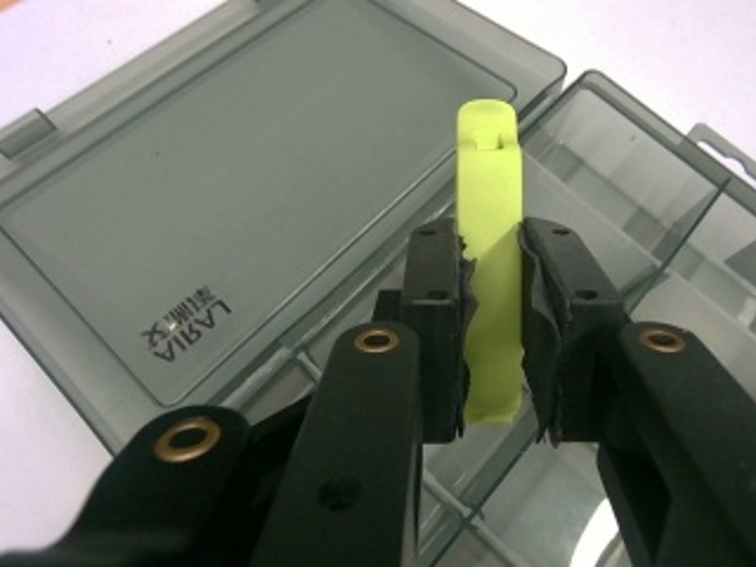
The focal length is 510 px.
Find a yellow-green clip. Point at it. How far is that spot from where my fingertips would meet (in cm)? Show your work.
Where the fingertips would meet: at (476, 261), depth ≈ 10.8 cm
Yellow-green clip: at (490, 253), depth ≈ 9.7 cm
Forward = object depth - fingertip depth = 9.7 - 10.8 = -1.1 cm
Right of the fingertips ≈ 0.2 cm
Down from the fingertips ≈ -0.1 cm
Distance = √(forward² + right² + down²) = √((-1.1)² + 0.2² + (-0.1)²) = 1.1 cm
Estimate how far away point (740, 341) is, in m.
0.165
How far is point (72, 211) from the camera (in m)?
0.186
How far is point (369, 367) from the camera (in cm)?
6.9
